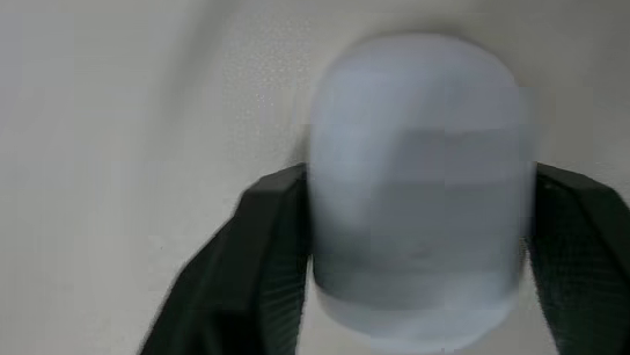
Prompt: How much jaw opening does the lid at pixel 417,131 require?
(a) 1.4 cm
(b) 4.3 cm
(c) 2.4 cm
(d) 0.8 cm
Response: (b) 4.3 cm

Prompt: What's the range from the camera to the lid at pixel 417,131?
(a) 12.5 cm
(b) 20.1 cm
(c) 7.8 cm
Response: (c) 7.8 cm

